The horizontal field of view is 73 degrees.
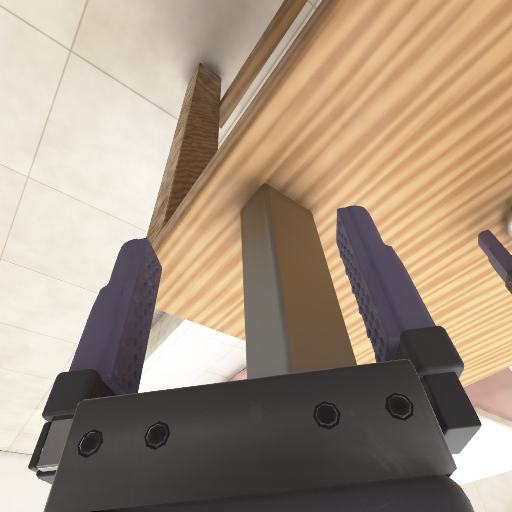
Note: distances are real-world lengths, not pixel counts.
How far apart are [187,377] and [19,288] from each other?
84.5 centimetres

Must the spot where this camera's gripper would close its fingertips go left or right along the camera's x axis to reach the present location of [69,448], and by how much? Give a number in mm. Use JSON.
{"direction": "left", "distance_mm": 31}

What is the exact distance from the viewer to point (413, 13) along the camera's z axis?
225 millimetres

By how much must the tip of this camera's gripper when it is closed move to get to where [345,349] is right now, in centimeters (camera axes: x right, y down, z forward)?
(6.0, 6.4, 8.3)

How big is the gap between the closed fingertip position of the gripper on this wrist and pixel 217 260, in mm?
241

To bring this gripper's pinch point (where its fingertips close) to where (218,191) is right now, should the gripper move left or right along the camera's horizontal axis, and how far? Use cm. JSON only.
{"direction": "left", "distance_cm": 2.9}

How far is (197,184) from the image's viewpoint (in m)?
0.330

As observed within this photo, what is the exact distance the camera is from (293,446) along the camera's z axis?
59mm

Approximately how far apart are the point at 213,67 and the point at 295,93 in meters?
0.807

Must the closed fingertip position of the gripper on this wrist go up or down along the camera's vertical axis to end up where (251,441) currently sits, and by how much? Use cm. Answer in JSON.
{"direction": "down", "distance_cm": 3.9}

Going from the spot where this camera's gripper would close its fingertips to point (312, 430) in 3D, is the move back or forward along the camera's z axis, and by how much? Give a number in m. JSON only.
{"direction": "back", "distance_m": 0.070}

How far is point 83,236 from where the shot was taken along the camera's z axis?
4.321ft

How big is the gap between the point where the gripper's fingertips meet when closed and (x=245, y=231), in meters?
0.161

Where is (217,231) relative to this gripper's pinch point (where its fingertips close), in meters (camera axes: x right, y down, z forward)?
(-0.034, -0.018, 0.211)

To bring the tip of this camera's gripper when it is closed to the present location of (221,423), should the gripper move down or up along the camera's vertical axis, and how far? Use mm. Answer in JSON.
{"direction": "down", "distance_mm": 37}

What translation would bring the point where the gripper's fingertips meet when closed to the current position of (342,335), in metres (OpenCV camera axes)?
(0.060, 0.058, 0.092)

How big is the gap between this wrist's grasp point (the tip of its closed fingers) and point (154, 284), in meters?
0.037

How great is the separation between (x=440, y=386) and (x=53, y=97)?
3.898ft

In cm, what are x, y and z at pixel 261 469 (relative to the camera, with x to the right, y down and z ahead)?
(0.1, 3.6, 5.7)

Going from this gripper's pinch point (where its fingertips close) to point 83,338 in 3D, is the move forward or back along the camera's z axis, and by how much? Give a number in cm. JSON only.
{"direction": "back", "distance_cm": 3.4}
